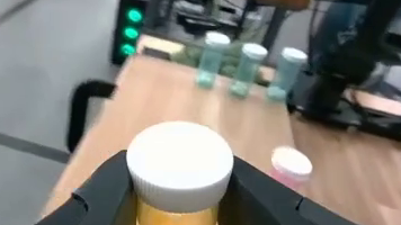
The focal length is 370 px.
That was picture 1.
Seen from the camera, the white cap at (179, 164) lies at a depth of nine centimetres.
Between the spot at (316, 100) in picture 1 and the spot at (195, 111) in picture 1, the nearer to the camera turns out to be the spot at (195, 111) in picture 1.
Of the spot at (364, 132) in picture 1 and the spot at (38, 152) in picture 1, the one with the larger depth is the spot at (38, 152) in picture 1.
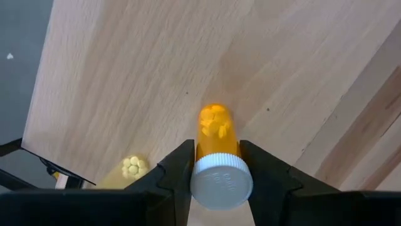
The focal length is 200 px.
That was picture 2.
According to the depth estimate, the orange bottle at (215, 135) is nine centimetres from the camera.
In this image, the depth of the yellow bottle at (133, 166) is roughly fourteen centimetres.
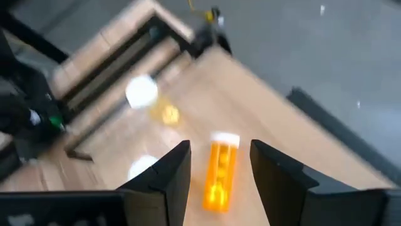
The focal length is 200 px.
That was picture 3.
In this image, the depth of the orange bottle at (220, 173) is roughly seventeen centimetres.
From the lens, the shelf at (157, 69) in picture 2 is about thirteen centimetres away.
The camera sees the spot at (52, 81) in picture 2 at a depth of fourteen centimetres.
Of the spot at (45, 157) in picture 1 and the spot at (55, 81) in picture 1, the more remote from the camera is the spot at (55, 81) in picture 1.
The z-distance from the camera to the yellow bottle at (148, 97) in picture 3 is sixteen centimetres.
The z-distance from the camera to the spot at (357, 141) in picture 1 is seventy-three centimetres.
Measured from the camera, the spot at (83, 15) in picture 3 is two hundred thirteen centimetres away.
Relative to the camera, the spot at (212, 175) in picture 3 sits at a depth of eighteen centimetres.
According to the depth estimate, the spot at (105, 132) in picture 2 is fourteen centimetres from the camera.
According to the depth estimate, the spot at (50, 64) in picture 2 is thirteen centimetres from the camera.
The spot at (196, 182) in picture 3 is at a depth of nineteen centimetres.
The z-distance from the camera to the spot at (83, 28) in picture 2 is thirteen centimetres.
